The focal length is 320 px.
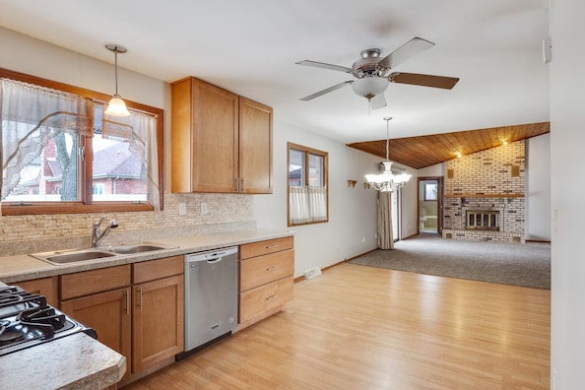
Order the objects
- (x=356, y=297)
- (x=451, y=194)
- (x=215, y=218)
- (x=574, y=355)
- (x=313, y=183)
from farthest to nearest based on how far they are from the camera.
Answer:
(x=451, y=194), (x=313, y=183), (x=356, y=297), (x=215, y=218), (x=574, y=355)

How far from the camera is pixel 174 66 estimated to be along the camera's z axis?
2722 mm

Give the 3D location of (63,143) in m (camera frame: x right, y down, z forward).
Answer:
(-1.74, -0.39, 2.42)

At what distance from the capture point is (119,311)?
81.6 inches

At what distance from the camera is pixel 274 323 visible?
131 inches

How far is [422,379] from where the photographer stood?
91.7 inches

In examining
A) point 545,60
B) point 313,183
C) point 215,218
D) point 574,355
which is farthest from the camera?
point 313,183

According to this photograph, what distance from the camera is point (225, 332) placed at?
2.85 m

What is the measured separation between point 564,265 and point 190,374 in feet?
7.76

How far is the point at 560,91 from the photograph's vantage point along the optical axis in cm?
149

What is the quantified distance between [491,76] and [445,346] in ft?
8.04

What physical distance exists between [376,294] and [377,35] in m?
3.26

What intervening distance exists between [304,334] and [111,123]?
2546 mm

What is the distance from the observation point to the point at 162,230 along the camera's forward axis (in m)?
2.97

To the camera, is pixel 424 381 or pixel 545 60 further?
pixel 424 381

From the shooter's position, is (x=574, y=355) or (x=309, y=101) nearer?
(x=574, y=355)

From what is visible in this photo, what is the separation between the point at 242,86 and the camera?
320 cm

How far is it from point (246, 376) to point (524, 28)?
9.96ft

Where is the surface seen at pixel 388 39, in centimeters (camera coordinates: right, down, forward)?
(67, -108, 229)

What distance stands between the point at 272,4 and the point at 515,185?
32.2 feet

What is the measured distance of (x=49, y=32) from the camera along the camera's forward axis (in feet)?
7.07

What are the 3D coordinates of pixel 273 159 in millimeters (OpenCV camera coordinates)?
(-262, -479, 4336)

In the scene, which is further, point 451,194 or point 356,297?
point 451,194
